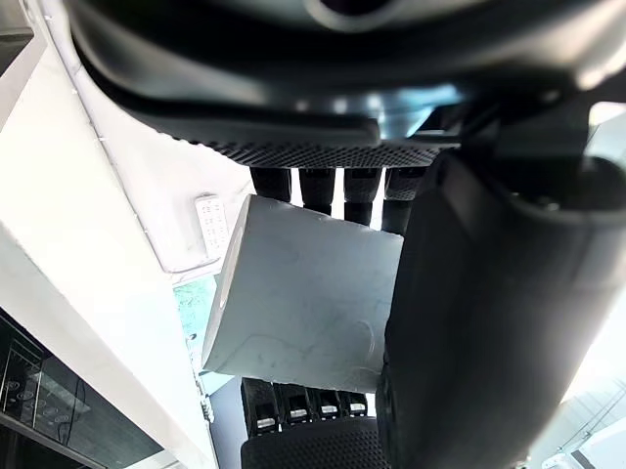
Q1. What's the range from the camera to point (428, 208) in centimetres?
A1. 5.7 cm

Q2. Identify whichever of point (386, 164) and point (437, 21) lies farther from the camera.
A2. Point (386, 164)

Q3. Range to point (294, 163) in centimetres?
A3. 7.7 cm

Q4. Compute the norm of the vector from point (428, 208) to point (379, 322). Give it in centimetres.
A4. 6.1 cm

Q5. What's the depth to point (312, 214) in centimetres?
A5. 10.4 cm

